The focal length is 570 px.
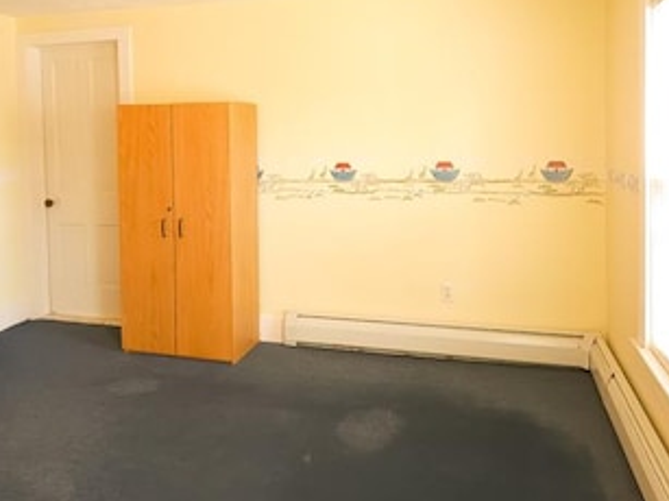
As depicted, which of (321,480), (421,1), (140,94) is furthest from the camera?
(140,94)

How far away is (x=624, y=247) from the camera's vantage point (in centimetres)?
312

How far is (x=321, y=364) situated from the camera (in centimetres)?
391

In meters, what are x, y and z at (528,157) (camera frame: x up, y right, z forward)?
(0.63, 1.24, 3.63)

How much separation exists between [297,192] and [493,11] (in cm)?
181

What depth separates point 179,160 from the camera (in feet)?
12.3

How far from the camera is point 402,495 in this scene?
8.45 ft

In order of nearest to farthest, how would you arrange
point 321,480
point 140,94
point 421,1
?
1. point 321,480
2. point 421,1
3. point 140,94

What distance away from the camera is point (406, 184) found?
3868 mm

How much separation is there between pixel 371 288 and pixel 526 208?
1180mm

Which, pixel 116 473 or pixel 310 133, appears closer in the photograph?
pixel 116 473

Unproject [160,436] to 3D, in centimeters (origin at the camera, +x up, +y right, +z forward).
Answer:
(-89, -88, 305)

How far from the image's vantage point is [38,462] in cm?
284

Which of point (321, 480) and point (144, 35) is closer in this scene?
point (321, 480)

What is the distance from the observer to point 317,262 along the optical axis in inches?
164

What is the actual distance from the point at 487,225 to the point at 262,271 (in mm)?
1643

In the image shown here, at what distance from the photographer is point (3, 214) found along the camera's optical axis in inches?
177

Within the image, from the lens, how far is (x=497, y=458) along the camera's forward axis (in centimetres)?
282

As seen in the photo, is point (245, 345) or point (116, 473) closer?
point (116, 473)

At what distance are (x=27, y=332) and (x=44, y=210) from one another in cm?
97

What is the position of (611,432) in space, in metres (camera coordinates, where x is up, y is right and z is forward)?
(-0.85, 1.36, 3.01)

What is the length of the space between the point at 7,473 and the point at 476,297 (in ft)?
9.03

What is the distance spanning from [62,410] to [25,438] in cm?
30
